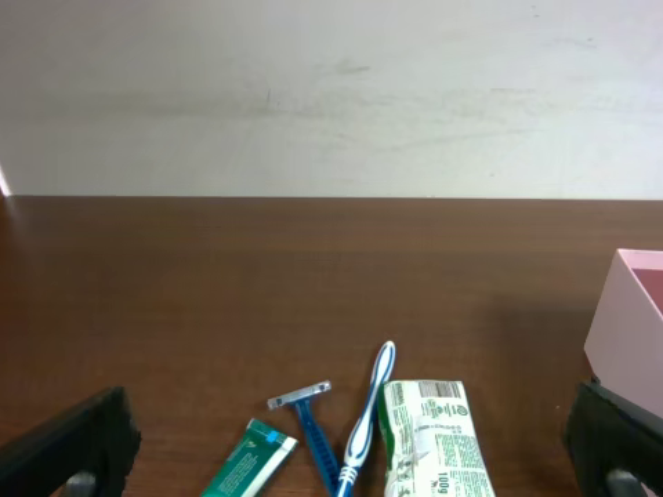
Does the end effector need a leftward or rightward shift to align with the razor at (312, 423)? Left, as far as I can tell.
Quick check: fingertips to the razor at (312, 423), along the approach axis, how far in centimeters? The razor at (312, 423) is 14.2 cm ahead.
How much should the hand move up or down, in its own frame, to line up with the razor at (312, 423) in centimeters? 15.9 cm down in the tool frame.
